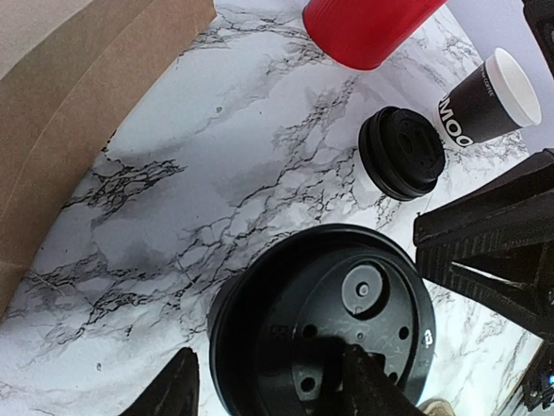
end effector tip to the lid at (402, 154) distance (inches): 8.2
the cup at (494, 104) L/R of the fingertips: right
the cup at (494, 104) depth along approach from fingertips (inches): 7.9
